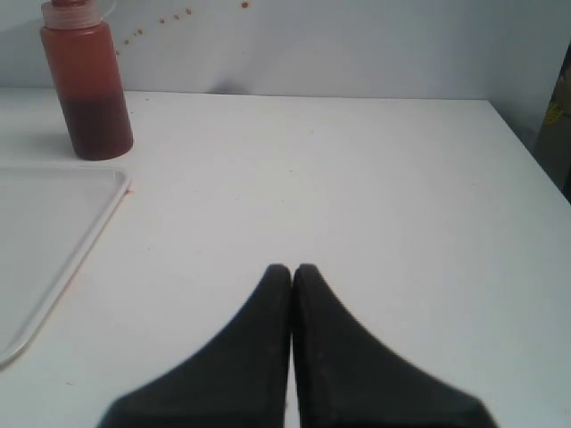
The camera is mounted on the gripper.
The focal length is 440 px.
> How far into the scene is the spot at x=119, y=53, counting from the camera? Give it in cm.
approx. 70.0 centimetres
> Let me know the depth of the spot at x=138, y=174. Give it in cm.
approx. 51.3 centimetres
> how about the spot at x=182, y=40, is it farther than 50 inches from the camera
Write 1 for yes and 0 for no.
0
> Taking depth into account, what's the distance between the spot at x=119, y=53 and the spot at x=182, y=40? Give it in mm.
approx. 106 millimetres
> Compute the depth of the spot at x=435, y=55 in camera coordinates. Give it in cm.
approx. 67.0 centimetres
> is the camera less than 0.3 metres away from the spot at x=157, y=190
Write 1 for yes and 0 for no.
0
